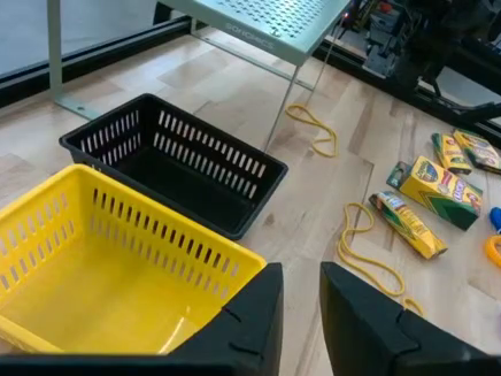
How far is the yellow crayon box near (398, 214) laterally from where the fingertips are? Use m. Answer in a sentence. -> For the fingers to line up with the yellow crayon box near (398, 214), the hand should shift 0.130 m to the right.
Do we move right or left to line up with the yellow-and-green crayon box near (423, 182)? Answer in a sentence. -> From the hand's current position, the yellow-and-green crayon box near (423, 182) is to the right.
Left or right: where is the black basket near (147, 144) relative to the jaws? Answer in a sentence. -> To grasp the black basket near (147, 144), the jaws have to slide left.
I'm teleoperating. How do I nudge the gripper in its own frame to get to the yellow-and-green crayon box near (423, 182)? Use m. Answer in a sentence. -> Using the gripper's own axes, the move from the fingertips to the yellow-and-green crayon box near (423, 182) is 0.179 m to the right, 0.069 m down and 0.350 m forward.
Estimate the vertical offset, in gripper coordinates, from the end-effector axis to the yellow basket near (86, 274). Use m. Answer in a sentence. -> In the gripper's own frame, the vertical correction needed to align with the yellow basket near (86, 274) is 0.075 m down.
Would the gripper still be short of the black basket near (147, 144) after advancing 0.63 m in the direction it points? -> No.
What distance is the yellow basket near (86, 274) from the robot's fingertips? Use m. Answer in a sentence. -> From the fingertips, the distance to the yellow basket near (86, 274) comes to 0.206 m.
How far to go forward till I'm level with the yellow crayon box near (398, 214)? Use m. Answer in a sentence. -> Looking down the gripper's axis, the fingertips are behind the yellow crayon box near (398, 214) by 0.287 m.
